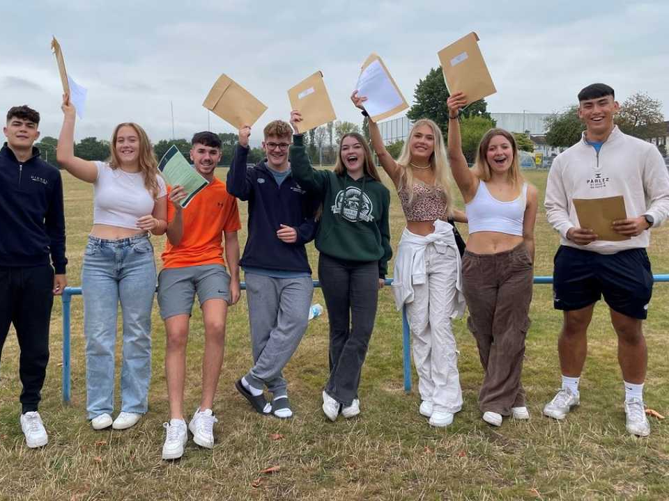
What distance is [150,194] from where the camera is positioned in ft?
12.2

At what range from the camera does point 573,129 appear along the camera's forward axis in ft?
175

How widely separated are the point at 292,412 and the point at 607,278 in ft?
7.60

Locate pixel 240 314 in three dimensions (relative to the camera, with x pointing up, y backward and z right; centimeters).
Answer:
(-81, -702, -119)

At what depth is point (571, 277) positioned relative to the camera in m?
3.96

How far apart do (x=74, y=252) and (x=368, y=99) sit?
948 centimetres

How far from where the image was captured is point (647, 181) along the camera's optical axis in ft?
12.6

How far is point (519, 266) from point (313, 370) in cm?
213

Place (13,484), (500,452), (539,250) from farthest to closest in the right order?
(539,250) → (500,452) → (13,484)

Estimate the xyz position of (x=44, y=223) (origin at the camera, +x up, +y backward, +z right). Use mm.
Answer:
(177, -3588, -1908)

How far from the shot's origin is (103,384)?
3.75 m

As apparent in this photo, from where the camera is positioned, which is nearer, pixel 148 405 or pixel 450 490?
pixel 450 490

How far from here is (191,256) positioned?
3.82 m

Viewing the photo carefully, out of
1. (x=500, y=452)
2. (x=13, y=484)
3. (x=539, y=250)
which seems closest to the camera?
(x=13, y=484)

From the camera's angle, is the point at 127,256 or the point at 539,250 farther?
the point at 539,250

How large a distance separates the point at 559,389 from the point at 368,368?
157cm

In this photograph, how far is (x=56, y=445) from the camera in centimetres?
349

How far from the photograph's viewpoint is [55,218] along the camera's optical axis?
363 cm

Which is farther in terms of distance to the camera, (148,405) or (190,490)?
(148,405)

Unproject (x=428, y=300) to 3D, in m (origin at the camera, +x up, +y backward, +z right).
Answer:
(-0.36, -4.10, 0.66)

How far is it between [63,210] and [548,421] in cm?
359

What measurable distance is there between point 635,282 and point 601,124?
1051 millimetres

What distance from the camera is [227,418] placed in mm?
4022
